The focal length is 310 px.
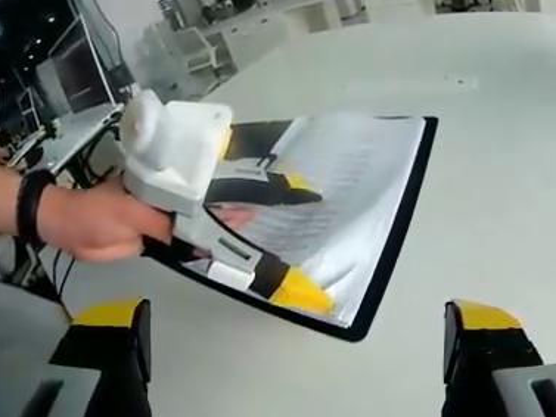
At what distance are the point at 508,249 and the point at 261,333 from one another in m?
0.22

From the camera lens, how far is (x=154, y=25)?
127.93 inches

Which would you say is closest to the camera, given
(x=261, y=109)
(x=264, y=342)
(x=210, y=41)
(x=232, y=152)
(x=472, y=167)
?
(x=264, y=342)

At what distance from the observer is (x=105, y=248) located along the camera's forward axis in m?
0.22

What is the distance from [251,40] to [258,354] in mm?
2930

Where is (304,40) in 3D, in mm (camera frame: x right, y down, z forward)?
(94, -612, 1018)

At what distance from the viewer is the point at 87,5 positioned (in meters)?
3.21

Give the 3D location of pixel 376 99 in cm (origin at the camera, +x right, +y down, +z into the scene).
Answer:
(16.6, -18.1, 48.2)

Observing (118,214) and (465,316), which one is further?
(118,214)

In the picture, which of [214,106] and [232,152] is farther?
[232,152]

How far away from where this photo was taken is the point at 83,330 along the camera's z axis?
82mm

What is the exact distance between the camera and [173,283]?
1.105 ft

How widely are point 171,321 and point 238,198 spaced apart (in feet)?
0.49

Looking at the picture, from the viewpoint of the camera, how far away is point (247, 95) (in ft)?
2.43

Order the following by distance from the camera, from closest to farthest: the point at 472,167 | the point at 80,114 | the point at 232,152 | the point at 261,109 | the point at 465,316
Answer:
the point at 465,316, the point at 472,167, the point at 232,152, the point at 261,109, the point at 80,114

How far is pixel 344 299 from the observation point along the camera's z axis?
9.39 inches

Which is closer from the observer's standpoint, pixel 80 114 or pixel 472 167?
pixel 472 167

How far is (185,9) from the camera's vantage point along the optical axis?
4133 mm

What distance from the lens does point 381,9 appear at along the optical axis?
6.321 feet

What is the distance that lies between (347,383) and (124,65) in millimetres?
4703

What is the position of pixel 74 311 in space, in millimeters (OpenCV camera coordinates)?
(-288, 155, 358)

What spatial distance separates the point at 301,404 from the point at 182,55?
3.81 metres

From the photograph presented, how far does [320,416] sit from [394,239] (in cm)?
16.7
